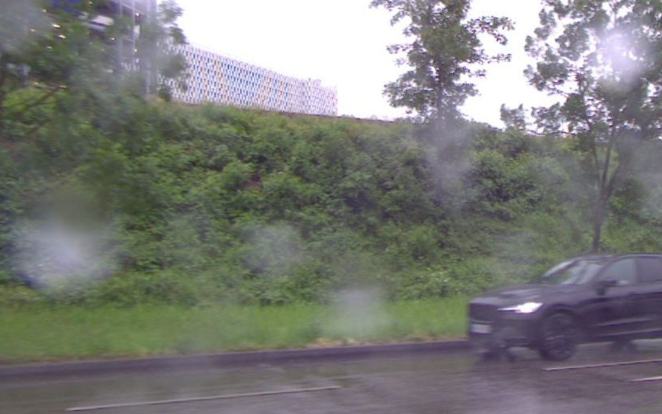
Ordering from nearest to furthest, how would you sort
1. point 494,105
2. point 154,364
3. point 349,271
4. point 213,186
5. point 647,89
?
point 154,364
point 647,89
point 494,105
point 349,271
point 213,186

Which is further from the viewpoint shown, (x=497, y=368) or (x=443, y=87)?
(x=443, y=87)

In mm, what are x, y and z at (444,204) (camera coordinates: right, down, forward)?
(3840, -91, 26475)

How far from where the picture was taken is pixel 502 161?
3072 centimetres

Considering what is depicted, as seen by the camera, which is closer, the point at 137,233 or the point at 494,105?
the point at 494,105

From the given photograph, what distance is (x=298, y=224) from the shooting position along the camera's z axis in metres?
24.3

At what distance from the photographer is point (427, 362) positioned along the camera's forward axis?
14.2m

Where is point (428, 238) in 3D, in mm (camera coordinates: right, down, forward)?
(3092, 968, 24790)

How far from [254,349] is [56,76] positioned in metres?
5.01

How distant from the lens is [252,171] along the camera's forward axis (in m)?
26.1

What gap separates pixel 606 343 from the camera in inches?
485

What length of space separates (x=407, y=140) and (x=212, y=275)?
1234 centimetres

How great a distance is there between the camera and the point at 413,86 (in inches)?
1081

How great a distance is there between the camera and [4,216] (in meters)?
21.2

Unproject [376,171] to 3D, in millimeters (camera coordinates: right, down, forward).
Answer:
(1586, -1172, 27415)

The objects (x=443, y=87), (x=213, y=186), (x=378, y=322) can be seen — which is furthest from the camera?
(x=443, y=87)

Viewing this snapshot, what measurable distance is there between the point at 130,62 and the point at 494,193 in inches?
589

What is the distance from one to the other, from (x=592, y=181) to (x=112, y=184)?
1035cm

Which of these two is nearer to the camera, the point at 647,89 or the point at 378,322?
the point at 378,322

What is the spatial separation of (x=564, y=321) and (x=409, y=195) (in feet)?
47.4

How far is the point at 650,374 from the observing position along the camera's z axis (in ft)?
29.9

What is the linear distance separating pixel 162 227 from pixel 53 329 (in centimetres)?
835

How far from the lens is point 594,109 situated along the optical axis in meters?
19.2
